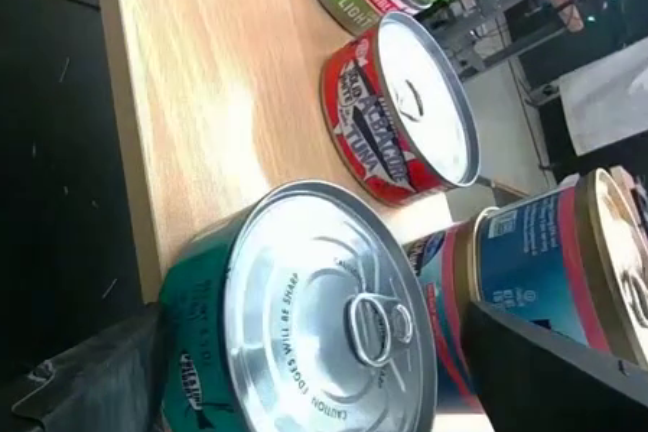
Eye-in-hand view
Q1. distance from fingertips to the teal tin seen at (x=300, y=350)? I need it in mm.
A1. 10 millimeters.

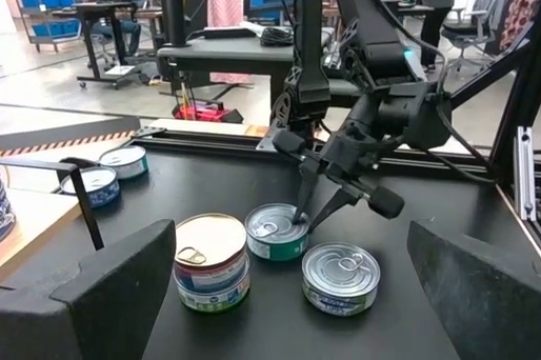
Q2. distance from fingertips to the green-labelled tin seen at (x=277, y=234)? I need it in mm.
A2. 336 millimeters.

